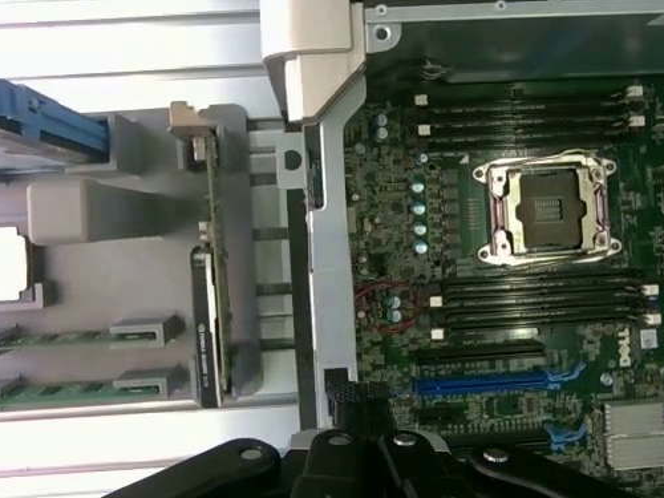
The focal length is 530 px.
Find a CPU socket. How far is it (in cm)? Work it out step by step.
Position in the image: (549, 199)
Opposite edges: (490, 212), (607, 205)
Size in pixels = √((607 − 490)² + (212 − 205)²) = 117 px
Actual size ≈ 8.2 cm
Distance from the camera = focal length × actual size / size in pixels = 530 × 8.2 / 117 = 37.1 cm
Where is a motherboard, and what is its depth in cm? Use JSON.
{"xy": [525, 217], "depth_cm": 36.3}
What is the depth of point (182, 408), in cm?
37.4
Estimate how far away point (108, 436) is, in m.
0.37
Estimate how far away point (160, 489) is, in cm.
8.7
